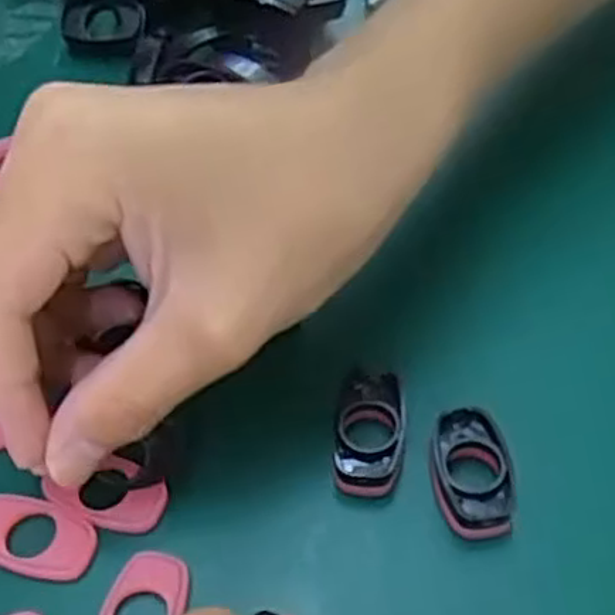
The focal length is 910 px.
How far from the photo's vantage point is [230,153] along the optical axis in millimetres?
193

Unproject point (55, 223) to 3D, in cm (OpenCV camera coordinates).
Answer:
(-5.0, -1.6, 18.3)

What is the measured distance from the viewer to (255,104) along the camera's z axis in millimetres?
204

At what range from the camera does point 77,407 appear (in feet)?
0.654

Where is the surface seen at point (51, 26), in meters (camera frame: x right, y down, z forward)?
(-0.096, -0.102, 0.357)

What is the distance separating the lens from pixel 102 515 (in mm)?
221

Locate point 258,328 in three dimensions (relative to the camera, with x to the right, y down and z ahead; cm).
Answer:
(-1.1, 0.5, 19.9)

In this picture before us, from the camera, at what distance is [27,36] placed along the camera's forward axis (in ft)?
1.167

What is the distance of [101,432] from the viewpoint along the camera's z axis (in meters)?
0.200

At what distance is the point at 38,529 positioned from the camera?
0.223 m

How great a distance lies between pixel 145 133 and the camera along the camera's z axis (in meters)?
0.186

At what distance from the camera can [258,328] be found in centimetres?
19.9
